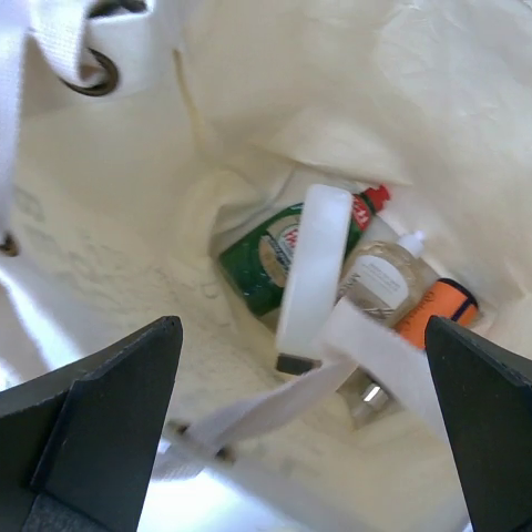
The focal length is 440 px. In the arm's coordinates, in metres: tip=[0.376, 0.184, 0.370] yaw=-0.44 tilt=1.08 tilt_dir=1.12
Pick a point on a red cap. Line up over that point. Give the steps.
Red cap: pixel (377, 195)
Spot straight below the gripper: (300, 351)
Error right in the picture ≈ 0.088 m
Error up in the picture ≈ 0.176 m
Picture right, in the arm's axes = (cos(yaw), sin(yaw)) = (cos(-0.44), sin(-0.44)) = (0.905, -0.426)
Picture up, in the arm's axes = (-sin(yaw), cos(yaw)) = (0.426, 0.905)
Move = error right × picture right + error up × picture up = 0.088 × (0.905, -0.426) + 0.176 × (0.426, 0.905) = (0.155, 0.122) m
New position = tip + move = (0.376, 0.184) + (0.155, 0.122) = (0.531, 0.306) m
Distance to move = √(0.155² + 0.122²) = 0.197 m
Already lined up (within 0.02 m)? 0.197 ≥ 0.02, so no
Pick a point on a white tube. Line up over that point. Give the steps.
White tube: pixel (316, 249)
Spot straight below the gripper: (300, 351)
Error right in the picture ≈ 0.015 m
Error up in the picture ≈ 0.094 m
Picture right, in the arm's axes = (cos(yaw), sin(yaw)) = (cos(-0.44), sin(-0.44)) = (0.905, -0.426)
Picture up, in the arm's axes = (-sin(yaw), cos(yaw)) = (0.426, 0.905)
Move = error right × picture right + error up × picture up = 0.015 × (0.905, -0.426) + 0.094 × (0.426, 0.905) = (0.054, 0.079) m
New position = tip + move = (0.376, 0.184) + (0.054, 0.079) = (0.430, 0.263) m
Distance to move = √(0.054² + 0.079²) = 0.096 m
Already lined up (within 0.02 m)? 0.096 ≥ 0.02, so no
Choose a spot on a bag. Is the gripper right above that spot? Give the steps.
Bag: pixel (480, 133)
Spot straight below the gripper: (300, 351)
Error right in the picture ≈ 0.130 m
Error up in the picture ≈ 0.149 m
Picture right, in the arm's axes = (cos(yaw), sin(yaw)) = (cos(-0.44), sin(-0.44)) = (0.905, -0.426)
Picture up, in the arm's axes = (-sin(yaw), cos(yaw)) = (0.426, 0.905)
Move = error right × picture right + error up × picture up = 0.130 × (0.905, -0.426) + 0.149 × (0.426, 0.905) = (0.181, 0.079) m
New position = tip + move = (0.376, 0.184) + (0.181, 0.079) = (0.557, 0.263) m
Distance to move = √(0.181² + 0.079²) = 0.197 m
Lined up (within 0.02 m)? 0.197 ≥ 0.02, so no
